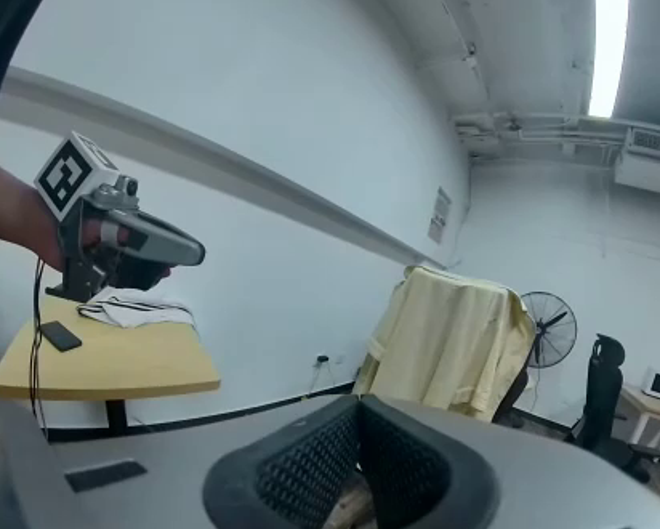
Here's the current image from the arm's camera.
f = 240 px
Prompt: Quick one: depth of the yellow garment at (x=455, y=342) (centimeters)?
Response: 52.5 cm.

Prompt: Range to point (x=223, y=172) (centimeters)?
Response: 117.7 cm.

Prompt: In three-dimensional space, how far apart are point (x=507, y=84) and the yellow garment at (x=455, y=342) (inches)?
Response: 108.8 in.

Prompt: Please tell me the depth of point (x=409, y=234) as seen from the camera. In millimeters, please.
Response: 2134 mm.

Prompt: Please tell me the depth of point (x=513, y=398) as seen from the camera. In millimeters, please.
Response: 522 mm.

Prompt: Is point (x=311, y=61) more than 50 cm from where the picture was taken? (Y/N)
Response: Y.

